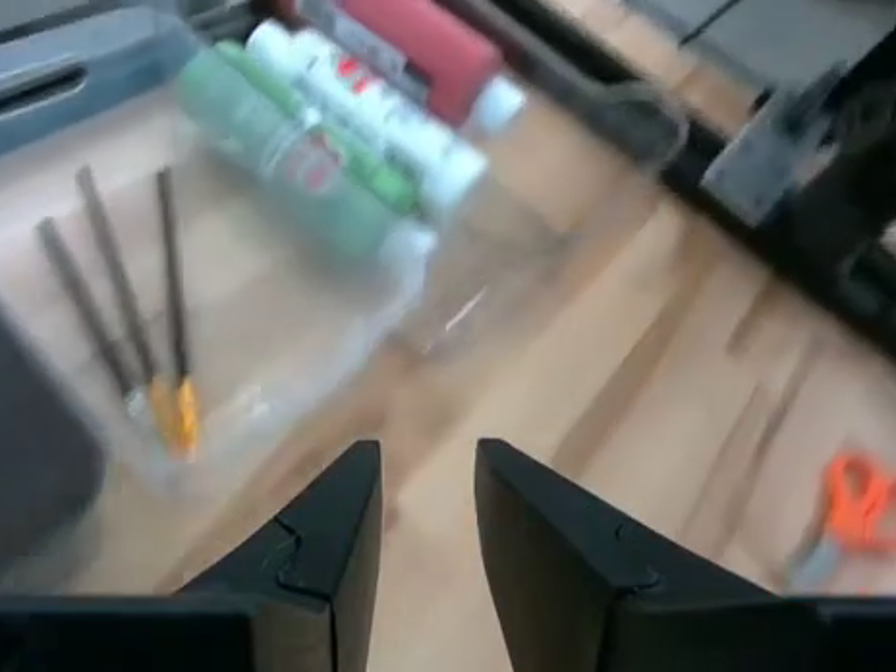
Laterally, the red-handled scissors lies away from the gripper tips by 0.268 metres to the right.
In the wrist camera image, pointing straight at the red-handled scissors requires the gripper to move down.
